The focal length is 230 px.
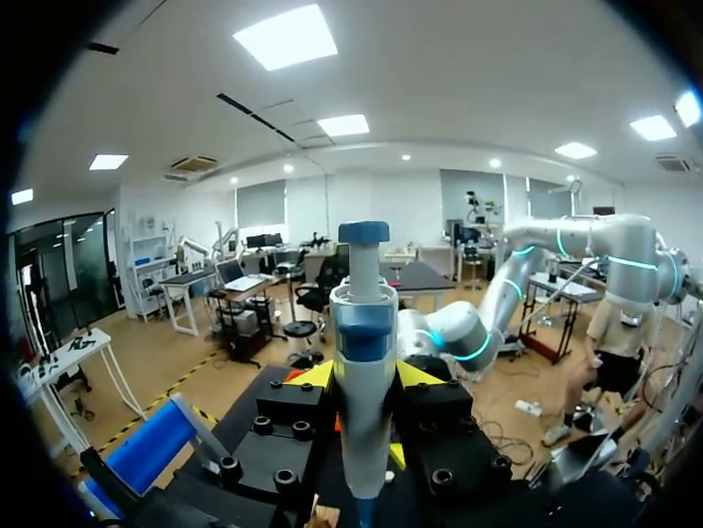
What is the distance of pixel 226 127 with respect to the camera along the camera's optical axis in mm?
2054

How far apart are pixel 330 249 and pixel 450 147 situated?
2.937 meters

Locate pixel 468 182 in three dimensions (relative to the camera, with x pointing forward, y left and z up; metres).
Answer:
(4.715, -2.439, 2.160)

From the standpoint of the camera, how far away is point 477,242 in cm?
482.8

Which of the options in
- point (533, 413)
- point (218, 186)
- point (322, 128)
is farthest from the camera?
point (218, 186)

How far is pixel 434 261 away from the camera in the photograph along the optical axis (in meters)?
4.977

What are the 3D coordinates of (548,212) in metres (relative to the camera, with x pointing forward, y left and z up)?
(4.369, -4.690, 1.581)

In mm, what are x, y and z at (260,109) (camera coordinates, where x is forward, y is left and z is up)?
(1865, 1101, 1786)

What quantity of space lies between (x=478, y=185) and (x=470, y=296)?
2761 millimetres

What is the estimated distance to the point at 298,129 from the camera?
2.613 meters

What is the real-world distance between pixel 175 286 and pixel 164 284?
10.31 inches

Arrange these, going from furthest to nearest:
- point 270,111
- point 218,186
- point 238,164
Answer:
point 218,186
point 238,164
point 270,111

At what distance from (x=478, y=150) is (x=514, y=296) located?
11.921 feet

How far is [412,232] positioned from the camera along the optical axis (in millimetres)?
5064

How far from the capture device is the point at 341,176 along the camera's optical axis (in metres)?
4.890

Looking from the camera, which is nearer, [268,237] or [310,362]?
[310,362]

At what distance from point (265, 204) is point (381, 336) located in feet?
20.155

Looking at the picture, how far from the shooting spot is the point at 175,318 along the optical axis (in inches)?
102.42

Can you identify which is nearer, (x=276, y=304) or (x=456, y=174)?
(x=276, y=304)

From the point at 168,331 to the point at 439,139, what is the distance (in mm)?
5083

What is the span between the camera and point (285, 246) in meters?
5.337

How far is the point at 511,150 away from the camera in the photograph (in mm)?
2948
